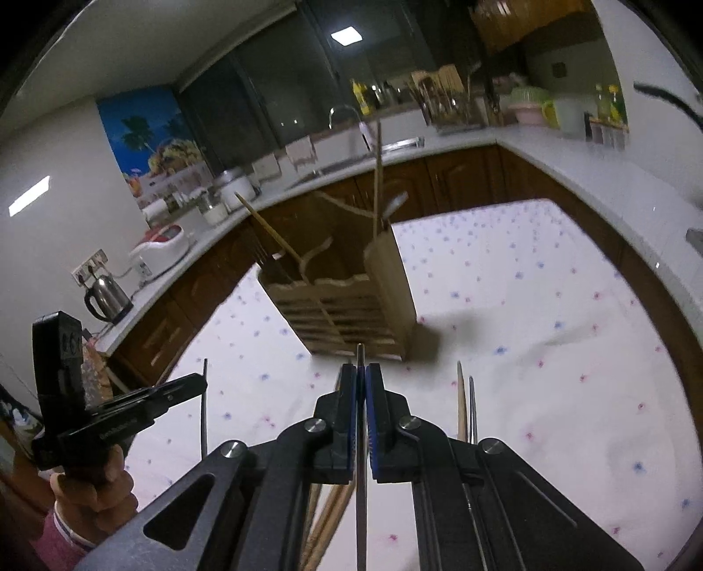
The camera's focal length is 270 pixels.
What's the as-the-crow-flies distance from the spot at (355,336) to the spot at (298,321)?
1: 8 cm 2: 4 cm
1
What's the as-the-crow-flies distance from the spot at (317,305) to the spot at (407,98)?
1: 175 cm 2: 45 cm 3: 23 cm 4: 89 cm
1
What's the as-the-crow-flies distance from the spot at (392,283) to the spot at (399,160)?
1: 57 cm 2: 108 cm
2
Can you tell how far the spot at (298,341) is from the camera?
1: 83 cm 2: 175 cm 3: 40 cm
3
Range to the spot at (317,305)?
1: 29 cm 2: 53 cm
1
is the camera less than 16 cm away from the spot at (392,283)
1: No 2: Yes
1
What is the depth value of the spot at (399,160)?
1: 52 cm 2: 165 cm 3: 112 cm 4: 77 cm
3
